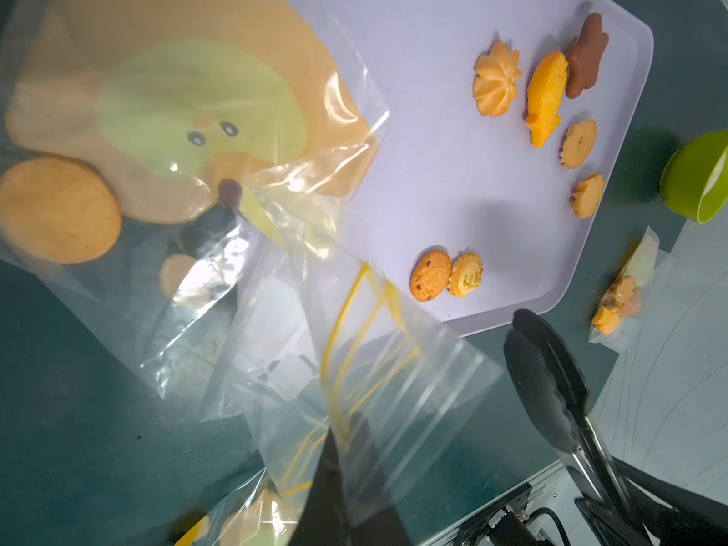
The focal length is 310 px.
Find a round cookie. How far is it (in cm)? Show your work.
Position in the image: (55, 205)
Endpoints: (45, 259), (70, 160)
Span in the image = sqrt((70 - 45)**2 + (259 - 160)**2) = 102 px
Physical span ~ 4.5 cm
Distance from the camera = focal length * physical span / span in the image = 310 * 4.5 / 102 = 13.7 cm
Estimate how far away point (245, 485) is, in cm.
24.4
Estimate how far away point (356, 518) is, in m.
0.06
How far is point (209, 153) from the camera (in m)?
0.15
